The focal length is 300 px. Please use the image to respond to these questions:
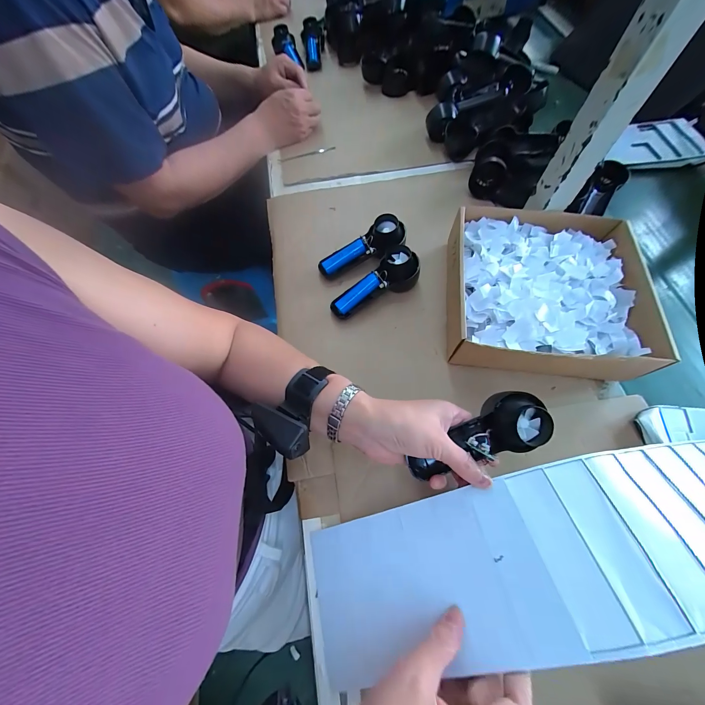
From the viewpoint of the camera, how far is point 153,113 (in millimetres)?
499

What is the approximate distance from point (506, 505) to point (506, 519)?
0.46 inches

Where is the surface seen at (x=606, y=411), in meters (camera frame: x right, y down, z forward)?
(0.326, 0.076, 0.381)

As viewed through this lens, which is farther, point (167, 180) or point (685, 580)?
point (167, 180)

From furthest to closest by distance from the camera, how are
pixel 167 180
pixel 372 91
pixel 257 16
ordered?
pixel 257 16 → pixel 372 91 → pixel 167 180

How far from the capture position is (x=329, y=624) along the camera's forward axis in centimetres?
29.8

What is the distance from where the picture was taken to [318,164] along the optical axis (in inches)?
25.12

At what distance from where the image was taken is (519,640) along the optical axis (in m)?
0.230

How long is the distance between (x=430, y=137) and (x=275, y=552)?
796mm

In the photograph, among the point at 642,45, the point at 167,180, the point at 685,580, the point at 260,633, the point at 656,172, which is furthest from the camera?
the point at 656,172

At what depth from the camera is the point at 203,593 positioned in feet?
0.734

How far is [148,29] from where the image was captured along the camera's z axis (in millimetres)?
510

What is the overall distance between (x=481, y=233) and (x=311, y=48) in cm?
82.2

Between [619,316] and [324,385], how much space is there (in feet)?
1.279

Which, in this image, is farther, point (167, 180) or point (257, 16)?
point (257, 16)

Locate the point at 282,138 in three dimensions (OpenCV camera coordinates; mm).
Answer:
(-148, -453, 626)

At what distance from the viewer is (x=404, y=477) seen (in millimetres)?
352

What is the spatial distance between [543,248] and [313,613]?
54.0 cm

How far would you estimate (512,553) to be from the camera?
25.7cm

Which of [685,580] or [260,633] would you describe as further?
[260,633]

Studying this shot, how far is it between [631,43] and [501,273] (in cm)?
23.7

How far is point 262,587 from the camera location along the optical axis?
1.212ft

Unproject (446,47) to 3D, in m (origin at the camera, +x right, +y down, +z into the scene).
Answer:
(0.210, -0.678, 0.658)
